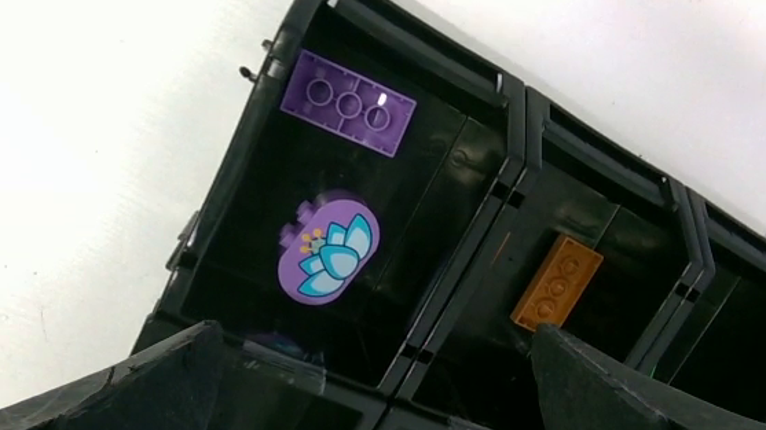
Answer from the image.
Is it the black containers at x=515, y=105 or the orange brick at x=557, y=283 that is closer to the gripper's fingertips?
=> The black containers
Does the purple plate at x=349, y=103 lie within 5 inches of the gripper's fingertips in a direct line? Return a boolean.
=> False
